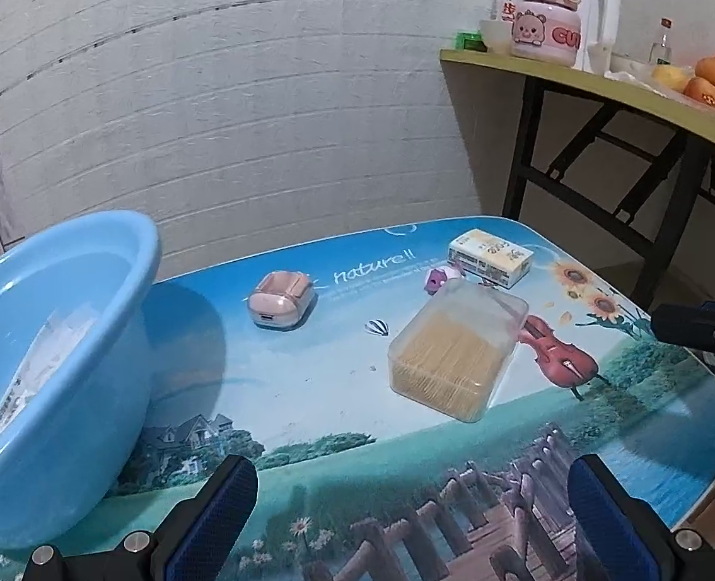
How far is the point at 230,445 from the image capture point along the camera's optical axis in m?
0.191

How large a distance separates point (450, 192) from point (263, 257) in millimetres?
636

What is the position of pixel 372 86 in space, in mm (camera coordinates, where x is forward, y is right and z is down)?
(691, 16, -405)

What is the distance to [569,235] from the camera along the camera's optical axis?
1.091 metres

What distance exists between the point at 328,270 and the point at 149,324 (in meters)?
0.160

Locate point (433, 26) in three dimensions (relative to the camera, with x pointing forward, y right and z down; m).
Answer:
(0.640, 0.127, -0.540)

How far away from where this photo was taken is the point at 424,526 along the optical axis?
0.488 feet

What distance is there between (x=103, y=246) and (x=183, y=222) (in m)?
0.522

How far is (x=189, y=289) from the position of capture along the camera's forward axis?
0.324m

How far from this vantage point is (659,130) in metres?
0.558

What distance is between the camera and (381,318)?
27.7 cm

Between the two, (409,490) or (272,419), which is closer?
(409,490)

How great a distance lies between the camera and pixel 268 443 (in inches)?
7.55

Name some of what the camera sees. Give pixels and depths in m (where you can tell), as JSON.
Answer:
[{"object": "light-blue plastic basin", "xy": [97, 373]}, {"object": "white packet", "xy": [44, 356]}, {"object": "pink earbud case", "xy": [279, 301], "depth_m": 0.259}]

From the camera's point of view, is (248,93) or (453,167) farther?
(453,167)

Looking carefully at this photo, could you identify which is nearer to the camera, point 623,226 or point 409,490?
point 409,490

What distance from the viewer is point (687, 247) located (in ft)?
3.827

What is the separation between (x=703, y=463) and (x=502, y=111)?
83.8 centimetres
